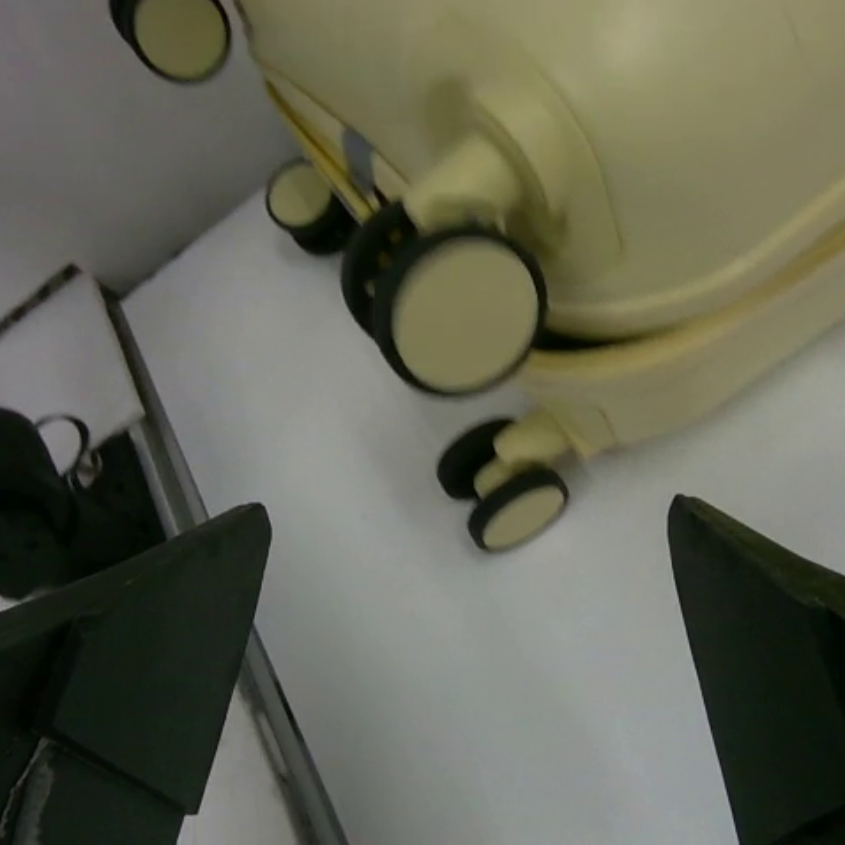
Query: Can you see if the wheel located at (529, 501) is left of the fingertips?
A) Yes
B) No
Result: B
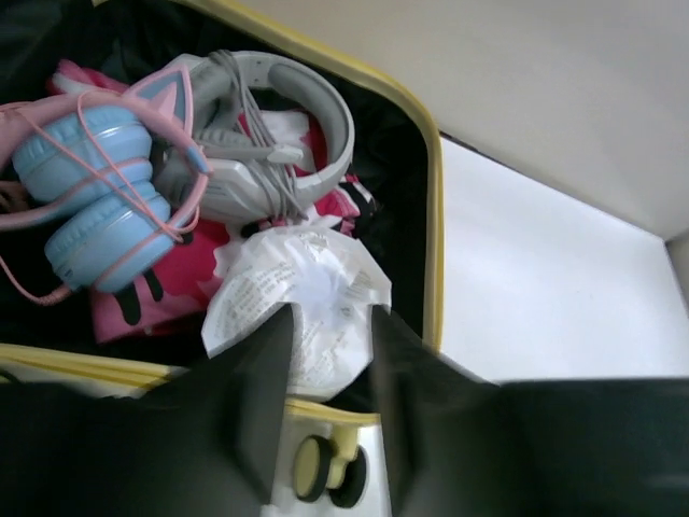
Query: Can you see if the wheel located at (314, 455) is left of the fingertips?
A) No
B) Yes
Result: B
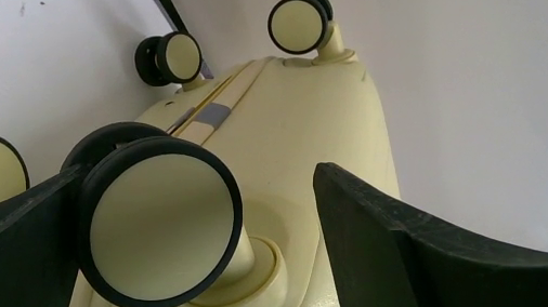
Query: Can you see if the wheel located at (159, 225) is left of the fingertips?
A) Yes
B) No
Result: A
